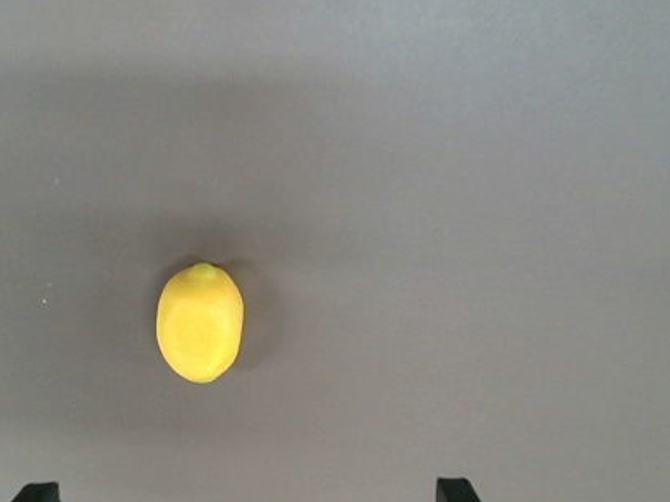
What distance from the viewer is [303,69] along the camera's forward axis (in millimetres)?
437

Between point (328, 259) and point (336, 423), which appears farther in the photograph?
point (336, 423)

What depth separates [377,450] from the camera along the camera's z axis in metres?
0.530

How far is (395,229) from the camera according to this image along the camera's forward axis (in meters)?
0.473

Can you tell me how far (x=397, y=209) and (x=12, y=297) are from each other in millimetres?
308

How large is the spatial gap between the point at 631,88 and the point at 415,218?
0.167m

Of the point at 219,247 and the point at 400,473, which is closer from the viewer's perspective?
the point at 219,247

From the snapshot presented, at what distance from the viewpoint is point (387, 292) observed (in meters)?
0.488

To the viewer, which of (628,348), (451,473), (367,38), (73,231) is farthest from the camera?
(451,473)

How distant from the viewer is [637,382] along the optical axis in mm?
512

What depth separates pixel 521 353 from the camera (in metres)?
0.503

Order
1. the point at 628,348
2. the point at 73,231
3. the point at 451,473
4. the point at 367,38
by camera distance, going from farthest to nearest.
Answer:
the point at 451,473
the point at 628,348
the point at 73,231
the point at 367,38

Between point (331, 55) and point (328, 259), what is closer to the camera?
point (331, 55)

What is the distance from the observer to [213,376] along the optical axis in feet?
1.499

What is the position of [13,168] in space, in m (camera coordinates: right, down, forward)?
(-0.238, -0.061, 0.456)

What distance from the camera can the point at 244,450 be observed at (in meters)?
0.530

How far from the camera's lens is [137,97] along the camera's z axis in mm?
441

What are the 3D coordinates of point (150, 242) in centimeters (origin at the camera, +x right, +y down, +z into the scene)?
(-14.0, -0.6, 47.4)

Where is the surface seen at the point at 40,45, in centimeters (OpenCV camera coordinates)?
(-20.5, -14.3, 42.9)

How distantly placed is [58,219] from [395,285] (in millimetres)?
260

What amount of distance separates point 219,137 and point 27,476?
347 millimetres

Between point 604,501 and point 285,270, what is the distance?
1.098ft

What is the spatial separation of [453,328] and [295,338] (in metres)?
0.122
